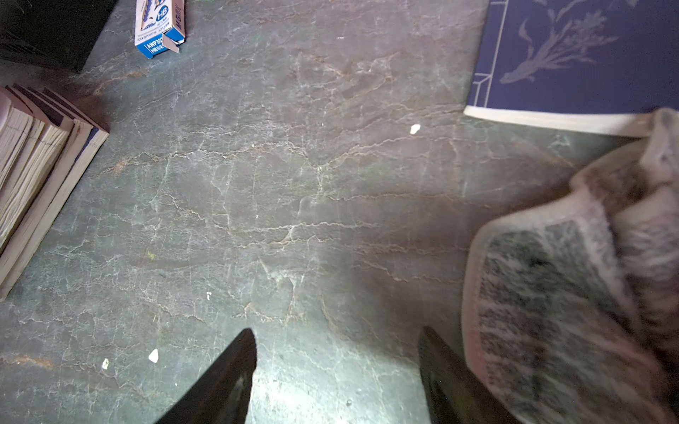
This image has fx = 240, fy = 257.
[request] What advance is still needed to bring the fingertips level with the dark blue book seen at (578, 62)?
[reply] ~0.086 meters
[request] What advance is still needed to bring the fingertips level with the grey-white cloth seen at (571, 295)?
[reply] ~0.019 meters
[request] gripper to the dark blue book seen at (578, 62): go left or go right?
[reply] Right
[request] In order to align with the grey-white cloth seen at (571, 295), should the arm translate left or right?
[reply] Right
